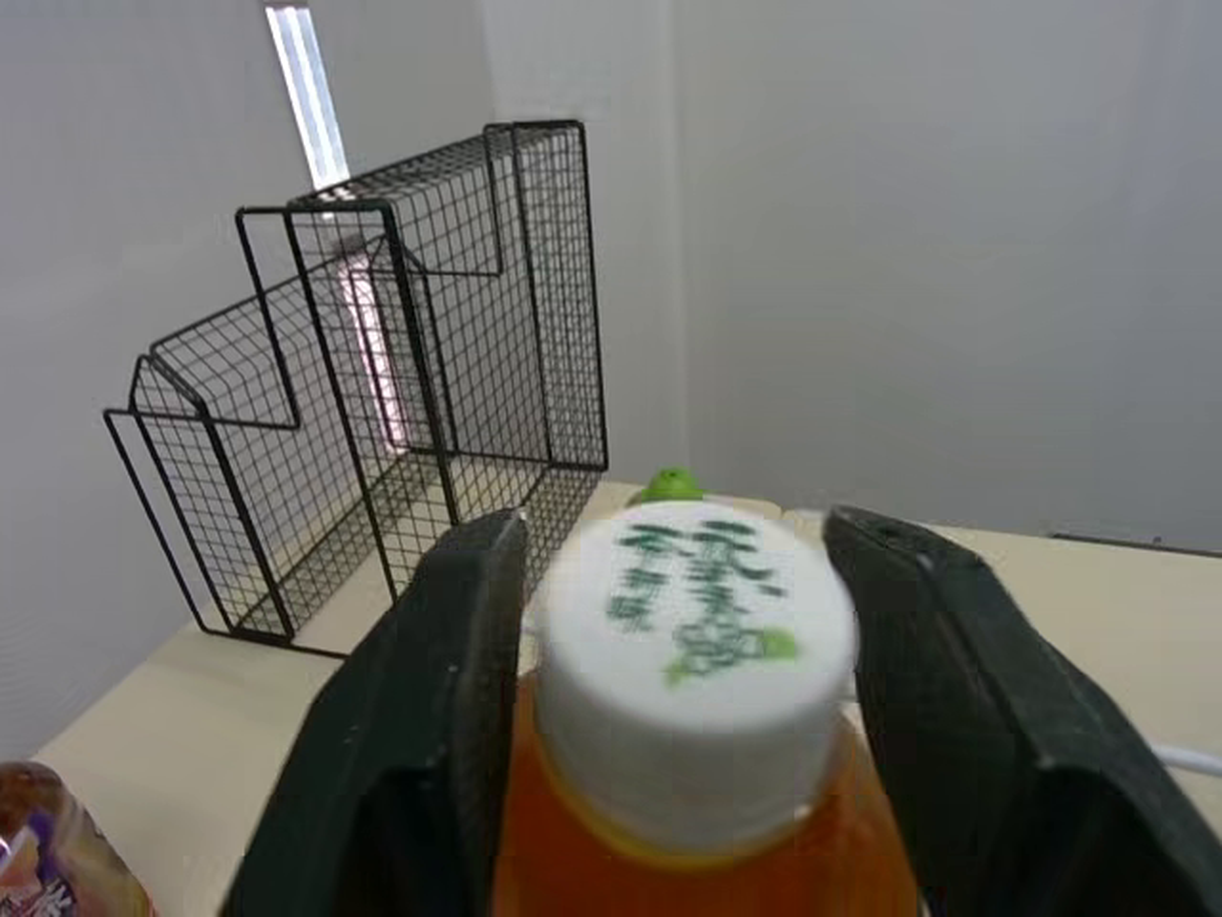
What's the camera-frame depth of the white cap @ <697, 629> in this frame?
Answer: 7.3 cm
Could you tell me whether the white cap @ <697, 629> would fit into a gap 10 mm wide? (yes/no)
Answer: no
